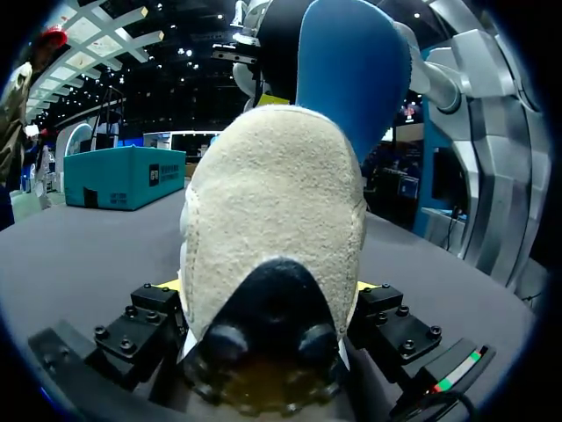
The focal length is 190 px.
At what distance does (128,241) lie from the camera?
0.195 meters

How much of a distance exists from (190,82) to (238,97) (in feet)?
5.275

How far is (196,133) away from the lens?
470.2cm

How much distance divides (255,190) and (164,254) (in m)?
0.190

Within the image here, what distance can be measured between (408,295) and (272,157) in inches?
7.26

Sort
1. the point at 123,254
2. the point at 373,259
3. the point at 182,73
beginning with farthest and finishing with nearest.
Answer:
the point at 182,73 > the point at 373,259 > the point at 123,254

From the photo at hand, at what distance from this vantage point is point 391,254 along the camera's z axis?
23.0 centimetres

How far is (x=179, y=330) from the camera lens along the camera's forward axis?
64 millimetres

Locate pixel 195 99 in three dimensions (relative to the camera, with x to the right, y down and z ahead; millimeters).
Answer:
(-2362, -3280, 4429)

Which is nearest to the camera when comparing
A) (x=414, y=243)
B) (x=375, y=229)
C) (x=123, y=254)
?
(x=123, y=254)

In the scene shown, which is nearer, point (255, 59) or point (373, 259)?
point (255, 59)

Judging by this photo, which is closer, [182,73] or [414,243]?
[414,243]

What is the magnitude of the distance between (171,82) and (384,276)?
20.387 ft

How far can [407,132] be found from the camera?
2590 mm

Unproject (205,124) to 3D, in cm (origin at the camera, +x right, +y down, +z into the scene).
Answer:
(-204.3, -254.3, 480.0)

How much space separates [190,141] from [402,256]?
559.4 centimetres

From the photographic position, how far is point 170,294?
0.065m

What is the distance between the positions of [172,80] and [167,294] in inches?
242.44

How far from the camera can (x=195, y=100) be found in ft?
14.573

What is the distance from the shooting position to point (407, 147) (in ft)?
8.821

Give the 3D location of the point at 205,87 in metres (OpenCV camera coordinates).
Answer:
(-2.087, -3.664, 4.362)

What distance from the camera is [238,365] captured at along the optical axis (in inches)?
1.56

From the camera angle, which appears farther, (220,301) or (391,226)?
(391,226)
